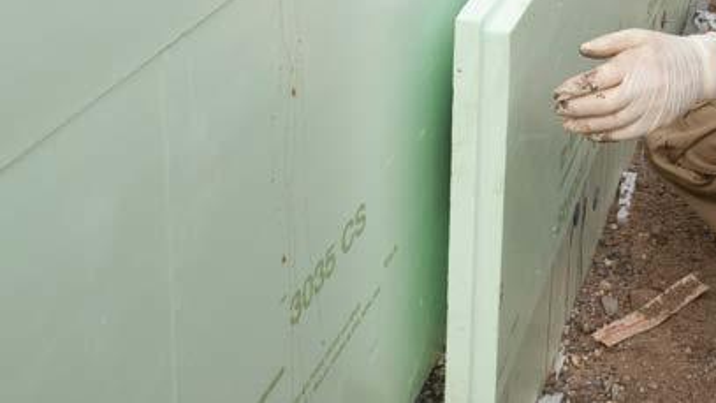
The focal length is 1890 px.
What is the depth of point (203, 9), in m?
1.526
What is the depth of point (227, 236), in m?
1.609
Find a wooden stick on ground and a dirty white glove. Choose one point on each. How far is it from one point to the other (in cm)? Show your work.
Wooden stick on ground: pixel (653, 312), depth ≈ 242.3 cm
Dirty white glove: pixel (642, 83), depth ≈ 196.5 cm
Difference across the image ≈ 30.8 cm
Depth difference = 242.3 - 196.5 = 45.8 cm
Straight-line distance = sqrt(difference across the image^2 + depth difference^2) = sqrt(30.8^2 + 45.8^2) = 55.2 cm
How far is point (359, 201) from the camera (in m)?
1.822
